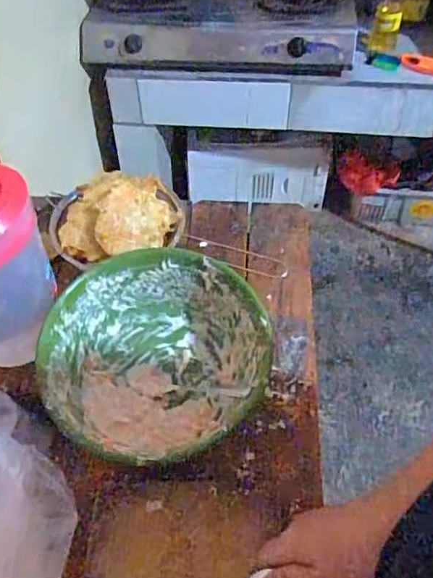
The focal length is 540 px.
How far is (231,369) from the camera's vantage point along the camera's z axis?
619 millimetres

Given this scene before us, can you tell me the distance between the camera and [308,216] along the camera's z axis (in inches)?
70.39

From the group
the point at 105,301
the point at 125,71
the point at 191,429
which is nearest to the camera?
the point at 191,429

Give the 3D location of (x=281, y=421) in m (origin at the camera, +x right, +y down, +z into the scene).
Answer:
(0.069, 0.141, 0.603)

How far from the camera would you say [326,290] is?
1628 millimetres

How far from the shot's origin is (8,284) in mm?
586

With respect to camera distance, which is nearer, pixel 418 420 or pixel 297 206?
pixel 418 420

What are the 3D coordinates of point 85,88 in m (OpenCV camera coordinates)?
(-0.383, -0.588, 1.498)

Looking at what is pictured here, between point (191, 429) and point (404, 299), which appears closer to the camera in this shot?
point (191, 429)

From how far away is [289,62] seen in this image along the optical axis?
4.282 feet

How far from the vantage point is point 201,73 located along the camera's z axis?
1338 millimetres

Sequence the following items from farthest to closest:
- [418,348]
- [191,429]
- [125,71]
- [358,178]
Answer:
[358,178], [418,348], [125,71], [191,429]

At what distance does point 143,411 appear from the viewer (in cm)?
59.2

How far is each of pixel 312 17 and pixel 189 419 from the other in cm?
119.7

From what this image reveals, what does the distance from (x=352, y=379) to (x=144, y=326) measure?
91.7 cm

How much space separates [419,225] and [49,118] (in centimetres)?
128.7

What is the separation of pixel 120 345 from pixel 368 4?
129.3 cm

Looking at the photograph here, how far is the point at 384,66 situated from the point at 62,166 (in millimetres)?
1016

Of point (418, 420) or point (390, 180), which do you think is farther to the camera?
point (390, 180)

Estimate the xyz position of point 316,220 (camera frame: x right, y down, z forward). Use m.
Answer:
(0.333, -0.230, 1.794)

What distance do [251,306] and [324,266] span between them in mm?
1116

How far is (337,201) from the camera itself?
1.80 meters

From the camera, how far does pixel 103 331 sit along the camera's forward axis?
662 mm
